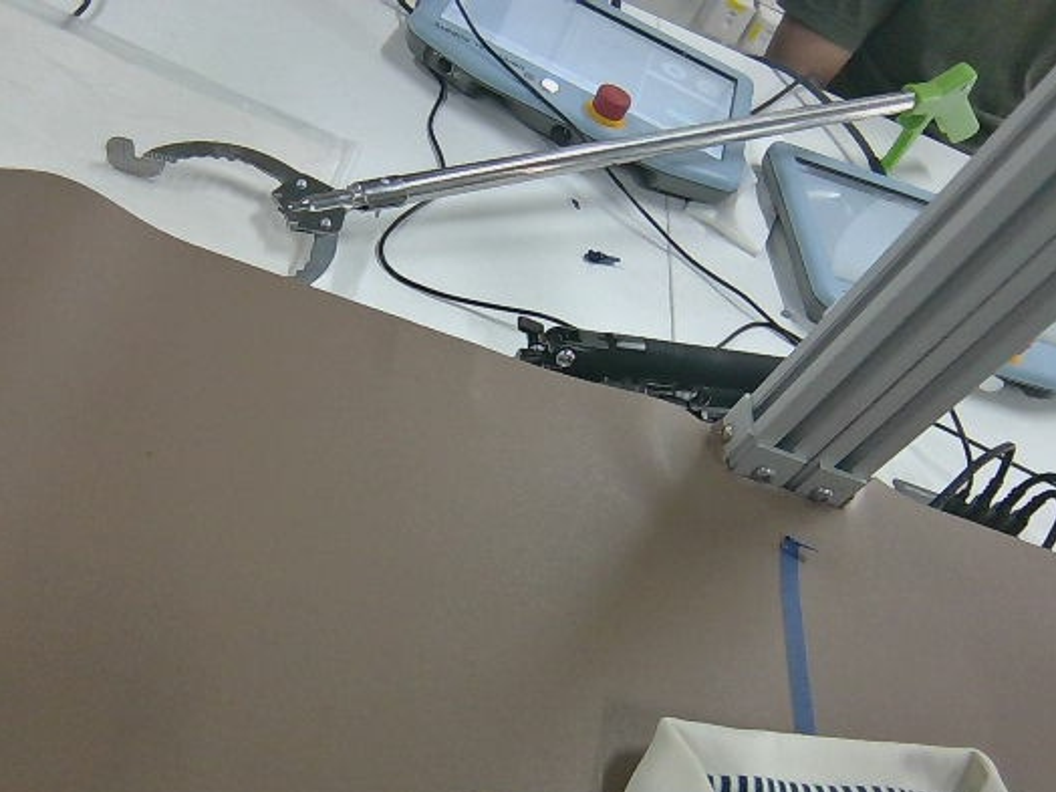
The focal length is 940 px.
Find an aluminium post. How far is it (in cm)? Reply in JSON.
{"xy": [891, 343], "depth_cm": 37.7}
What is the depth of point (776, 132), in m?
0.789
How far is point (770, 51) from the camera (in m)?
1.157
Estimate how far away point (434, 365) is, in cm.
42.5
